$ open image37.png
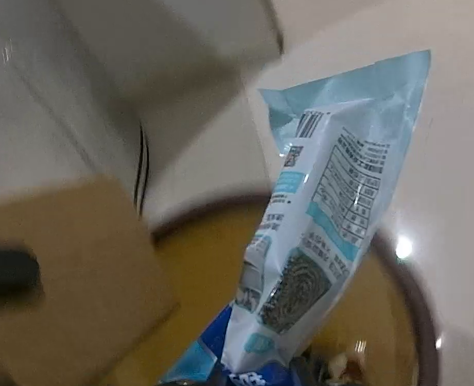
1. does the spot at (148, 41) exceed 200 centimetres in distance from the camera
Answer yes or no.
No.
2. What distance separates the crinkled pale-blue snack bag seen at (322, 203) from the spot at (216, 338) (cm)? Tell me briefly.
Approximately 6.3 centimetres.
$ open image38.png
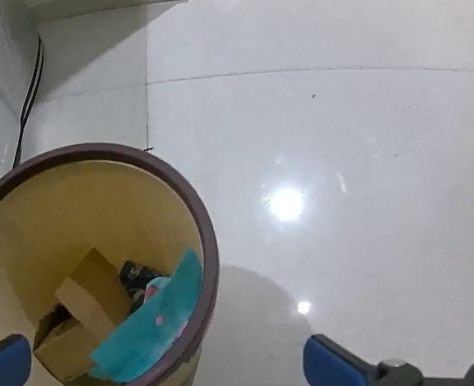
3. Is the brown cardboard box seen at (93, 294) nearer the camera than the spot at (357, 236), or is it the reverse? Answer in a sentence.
The brown cardboard box seen at (93, 294) is closer to the camera.
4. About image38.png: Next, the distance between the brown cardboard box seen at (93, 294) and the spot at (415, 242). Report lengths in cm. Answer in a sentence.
I get 48.4 centimetres.
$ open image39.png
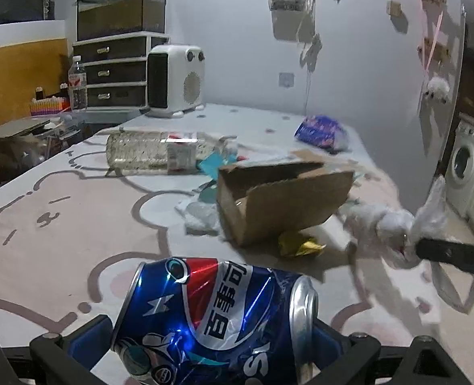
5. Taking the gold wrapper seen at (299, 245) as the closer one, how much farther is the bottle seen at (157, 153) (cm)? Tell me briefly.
Around 19.5 centimetres deeper.
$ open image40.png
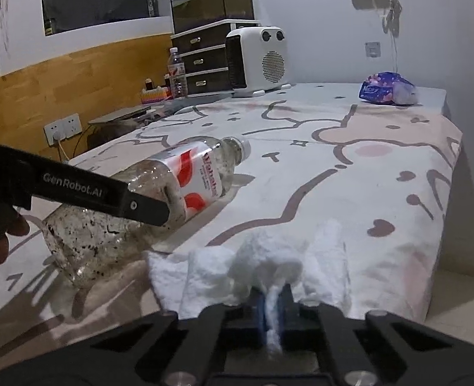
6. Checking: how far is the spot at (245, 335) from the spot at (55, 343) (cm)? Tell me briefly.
Straight line: 15.1 centimetres.
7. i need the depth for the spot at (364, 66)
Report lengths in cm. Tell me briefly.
Around 99.0 centimetres.
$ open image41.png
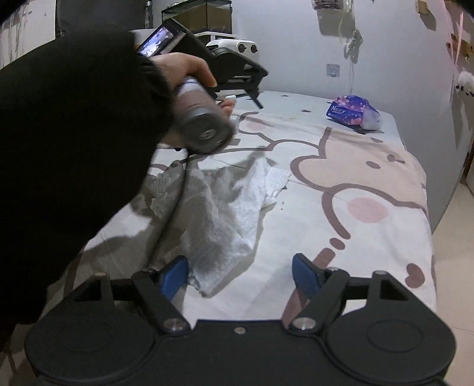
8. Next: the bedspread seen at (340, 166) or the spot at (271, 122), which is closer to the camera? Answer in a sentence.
The bedspread seen at (340, 166) is closer.
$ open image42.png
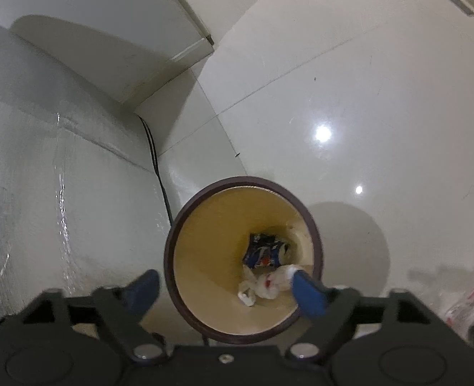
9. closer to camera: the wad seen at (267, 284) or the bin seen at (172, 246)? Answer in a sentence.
Pretty sure it's the bin.
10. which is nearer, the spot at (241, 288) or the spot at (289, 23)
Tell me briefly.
The spot at (241, 288), it seems.
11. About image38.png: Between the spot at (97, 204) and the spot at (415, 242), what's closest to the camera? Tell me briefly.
The spot at (97, 204), by the look of it.
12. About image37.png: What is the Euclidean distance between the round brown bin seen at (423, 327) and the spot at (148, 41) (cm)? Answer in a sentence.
My estimate is 86.1 centimetres.
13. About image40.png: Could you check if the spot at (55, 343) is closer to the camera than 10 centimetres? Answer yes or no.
No.
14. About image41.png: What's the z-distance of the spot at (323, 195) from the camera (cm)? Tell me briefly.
23.2 centimetres or so.
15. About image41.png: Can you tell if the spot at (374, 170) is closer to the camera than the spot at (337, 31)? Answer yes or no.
Yes.
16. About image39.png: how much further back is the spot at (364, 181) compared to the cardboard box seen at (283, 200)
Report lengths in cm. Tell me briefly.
By about 25.1 centimetres.
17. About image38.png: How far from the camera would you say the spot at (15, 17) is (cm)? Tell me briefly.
Depth: 72.4 centimetres.
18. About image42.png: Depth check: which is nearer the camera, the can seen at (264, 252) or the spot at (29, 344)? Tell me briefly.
The spot at (29, 344), I think.
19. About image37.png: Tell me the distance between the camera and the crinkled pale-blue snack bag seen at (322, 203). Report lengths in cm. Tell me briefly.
Approximately 11.7 centimetres.
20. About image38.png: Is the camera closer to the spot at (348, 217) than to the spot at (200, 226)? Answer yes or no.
No.
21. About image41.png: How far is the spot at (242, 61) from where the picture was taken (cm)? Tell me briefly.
About 23.1 centimetres.
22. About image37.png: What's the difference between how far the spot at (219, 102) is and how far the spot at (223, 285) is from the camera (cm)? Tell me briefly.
Roughly 53.1 centimetres farther from the camera.
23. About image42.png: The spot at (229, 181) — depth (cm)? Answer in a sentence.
I'd say 40.4 centimetres.
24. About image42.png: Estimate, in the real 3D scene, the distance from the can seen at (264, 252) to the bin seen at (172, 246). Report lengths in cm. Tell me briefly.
Roughly 23.4 centimetres in a straight line.
